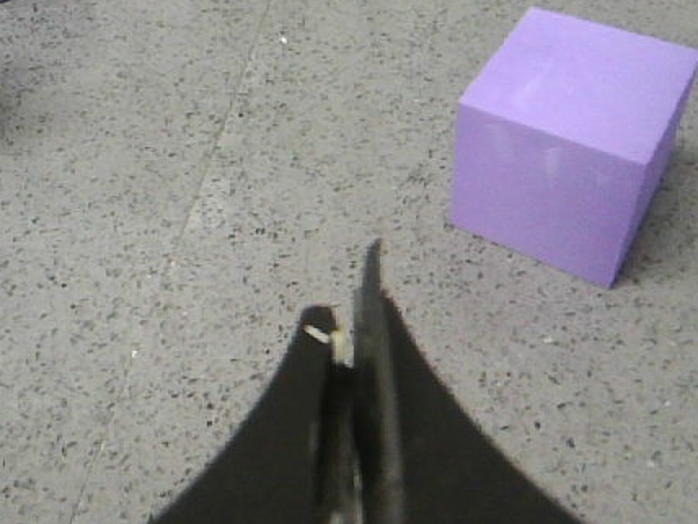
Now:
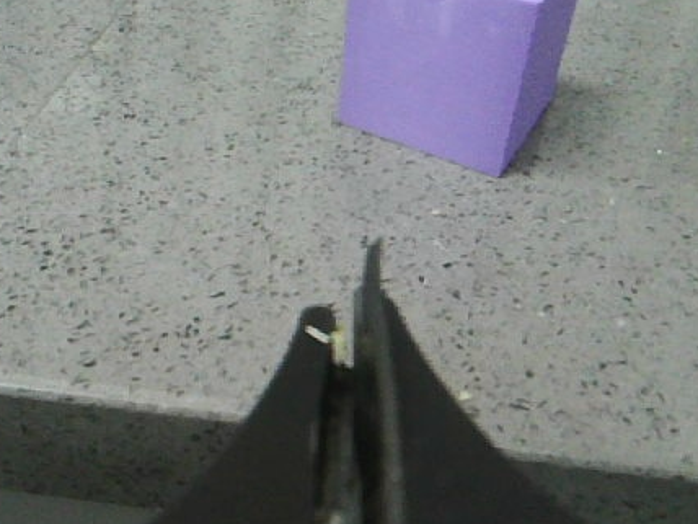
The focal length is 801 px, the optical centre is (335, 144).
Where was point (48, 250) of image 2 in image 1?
[209, 403]
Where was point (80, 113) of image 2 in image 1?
[217, 230]
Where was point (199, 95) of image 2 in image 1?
[319, 197]
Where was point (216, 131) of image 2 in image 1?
[338, 244]
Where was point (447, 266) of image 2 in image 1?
[561, 408]
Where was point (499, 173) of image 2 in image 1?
[610, 285]
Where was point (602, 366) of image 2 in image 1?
out of view
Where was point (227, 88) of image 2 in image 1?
[344, 186]
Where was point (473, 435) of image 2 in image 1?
on the gripper
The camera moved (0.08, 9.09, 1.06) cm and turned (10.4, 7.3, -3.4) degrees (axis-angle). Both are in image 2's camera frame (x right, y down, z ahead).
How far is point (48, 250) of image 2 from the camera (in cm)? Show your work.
Same point in image 1: (209, 403)
Lens distortion: small
With the camera's turn undone = (209, 403) rotated by (-10.4, -7.3, 3.4) degrees = (65, 575)
Disparity in y = 575 - 250 = 325 px
Pixels from centre = 575 - 144 = 431 px
Depth = (focal length * move down - pixels from centre * move ahead) / disparity = (801 * 9.09 - 431 * 1.06) / 325 = (7281.09 - 456.86) / 325 = 6824.23 / 325 = 21.0 cm
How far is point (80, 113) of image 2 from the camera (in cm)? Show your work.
Same point in image 1: (217, 230)
Lens distortion: small
With the camera's turn undone = (217, 230) rotated by (-10.4, -7.3, 3.4) degrees = (94, 376)
Disparity in y = 376 - 113 = 263 px
Pixels from centre = 376 - 144 = 232 px
Depth = (focal length * move down - pixels from centre * move ahead) / disparity = (801 * 9.09 - 232 * 1.06) / 263 = (7281.09 - 245.92) / 263 = 7035.17 / 263 = 26.7 cm
